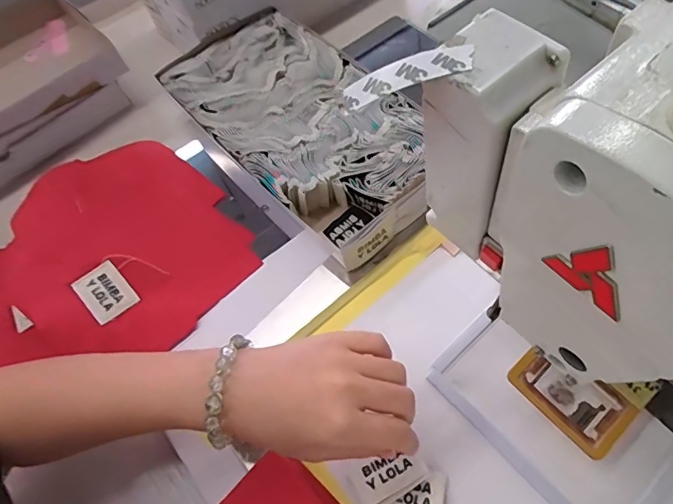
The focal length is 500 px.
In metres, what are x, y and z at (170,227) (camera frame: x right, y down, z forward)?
(-0.146, -0.023, 0.469)

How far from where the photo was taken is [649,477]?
32.2cm

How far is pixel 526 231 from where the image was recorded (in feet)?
0.710

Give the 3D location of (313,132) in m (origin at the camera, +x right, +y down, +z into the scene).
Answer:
(-0.020, -0.116, 0.482)

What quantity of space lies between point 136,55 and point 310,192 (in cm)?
29.1

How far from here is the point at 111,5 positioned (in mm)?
705

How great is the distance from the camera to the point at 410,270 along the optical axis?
43.1cm

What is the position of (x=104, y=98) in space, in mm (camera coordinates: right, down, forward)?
(-251, -170, 575)

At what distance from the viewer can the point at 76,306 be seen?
45.5 cm

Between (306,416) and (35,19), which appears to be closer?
(306,416)

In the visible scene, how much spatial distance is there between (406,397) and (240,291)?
0.639 feet

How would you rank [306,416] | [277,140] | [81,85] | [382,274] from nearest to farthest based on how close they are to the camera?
[306,416] → [382,274] → [277,140] → [81,85]

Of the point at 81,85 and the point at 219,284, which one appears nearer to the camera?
the point at 219,284

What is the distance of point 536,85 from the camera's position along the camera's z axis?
0.646 feet

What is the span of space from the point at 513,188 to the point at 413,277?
0.218 m

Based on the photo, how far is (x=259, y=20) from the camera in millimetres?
582

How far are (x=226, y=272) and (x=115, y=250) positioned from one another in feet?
0.326

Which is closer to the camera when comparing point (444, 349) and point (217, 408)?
point (217, 408)

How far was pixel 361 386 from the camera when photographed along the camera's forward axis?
0.977 ft

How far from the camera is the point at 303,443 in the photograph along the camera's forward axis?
29.4 centimetres

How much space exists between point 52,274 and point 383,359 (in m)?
0.309

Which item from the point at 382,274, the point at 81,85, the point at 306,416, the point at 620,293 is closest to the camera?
the point at 620,293

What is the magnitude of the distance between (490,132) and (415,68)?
4.1 centimetres
